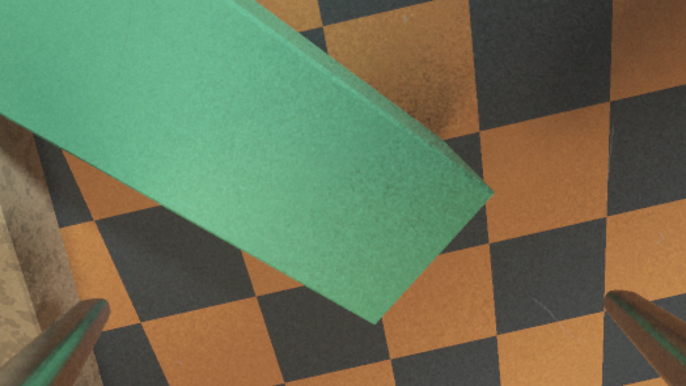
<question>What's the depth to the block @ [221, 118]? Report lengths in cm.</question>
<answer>Roughly 8.9 cm.</answer>
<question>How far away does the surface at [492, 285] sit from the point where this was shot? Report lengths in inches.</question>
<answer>Roughly 6.3 in.</answer>
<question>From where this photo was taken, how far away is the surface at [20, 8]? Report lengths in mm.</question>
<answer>Roughly 77 mm.</answer>
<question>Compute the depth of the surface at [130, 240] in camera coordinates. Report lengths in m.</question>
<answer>Roughly 0.138 m.</answer>
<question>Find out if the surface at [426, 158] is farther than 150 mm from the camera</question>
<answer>No.</answer>
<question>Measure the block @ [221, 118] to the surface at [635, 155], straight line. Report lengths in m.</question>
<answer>Roughly 0.121 m.</answer>
